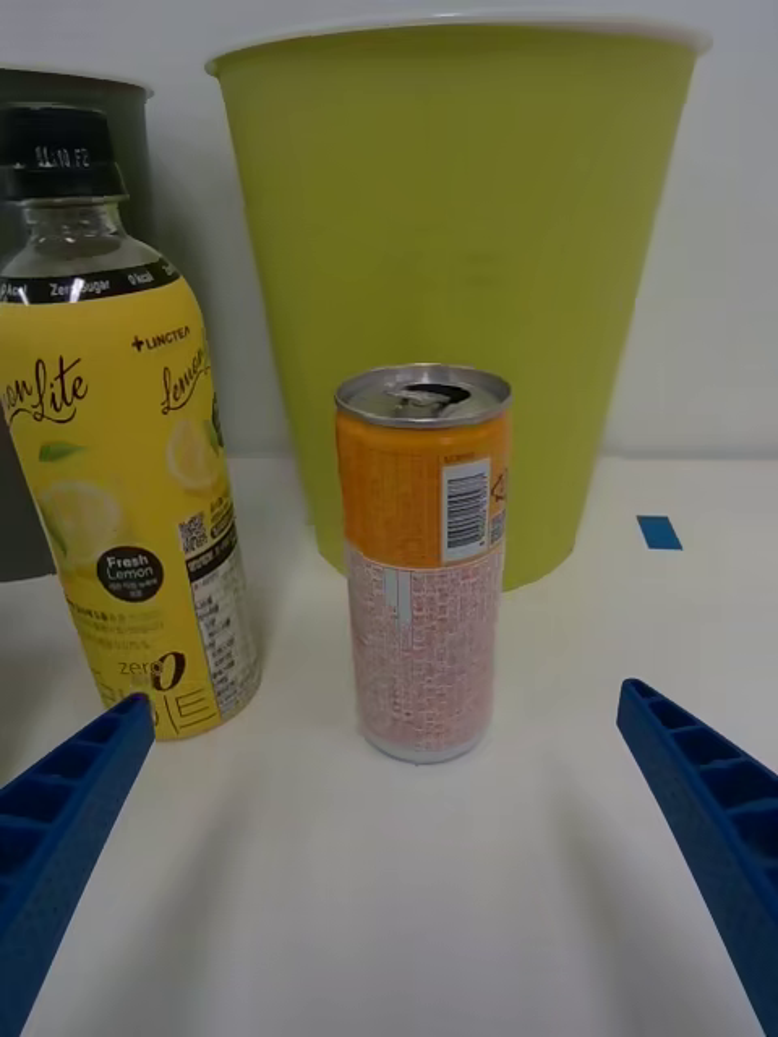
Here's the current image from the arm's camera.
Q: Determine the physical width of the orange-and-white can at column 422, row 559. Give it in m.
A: approximately 0.049 m
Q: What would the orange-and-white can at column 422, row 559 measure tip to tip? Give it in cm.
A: approximately 14.1 cm
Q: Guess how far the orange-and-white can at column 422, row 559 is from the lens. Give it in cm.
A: approximately 18.4 cm
